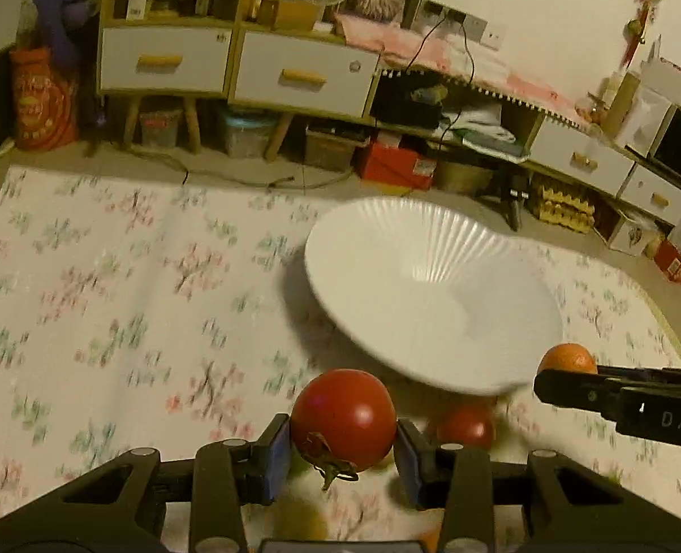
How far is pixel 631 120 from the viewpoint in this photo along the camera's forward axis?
46.90 inches

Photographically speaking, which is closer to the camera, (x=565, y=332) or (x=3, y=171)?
(x=565, y=332)

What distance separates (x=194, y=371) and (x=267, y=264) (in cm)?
11.9

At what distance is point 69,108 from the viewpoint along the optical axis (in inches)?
41.68

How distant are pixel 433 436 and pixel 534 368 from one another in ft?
0.286

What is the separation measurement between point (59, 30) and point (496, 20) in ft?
4.535

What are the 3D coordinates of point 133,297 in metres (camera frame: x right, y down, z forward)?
(-0.148, 0.011, 0.277)

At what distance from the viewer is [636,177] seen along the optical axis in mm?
1308

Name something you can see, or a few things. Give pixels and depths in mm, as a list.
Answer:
- tomato (344, 420): 131 mm

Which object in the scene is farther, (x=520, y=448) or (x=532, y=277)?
(x=532, y=277)

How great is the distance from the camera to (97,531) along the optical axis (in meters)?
0.053

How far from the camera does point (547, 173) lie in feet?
4.250

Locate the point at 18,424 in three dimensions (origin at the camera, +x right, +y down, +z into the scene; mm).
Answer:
(-190, 79, 182)

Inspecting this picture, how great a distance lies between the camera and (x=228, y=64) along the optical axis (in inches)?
39.66

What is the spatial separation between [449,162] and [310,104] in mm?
481

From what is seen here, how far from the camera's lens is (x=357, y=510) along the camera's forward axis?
0.204m

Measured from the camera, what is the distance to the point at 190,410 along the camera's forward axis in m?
0.226

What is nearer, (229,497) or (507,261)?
(229,497)
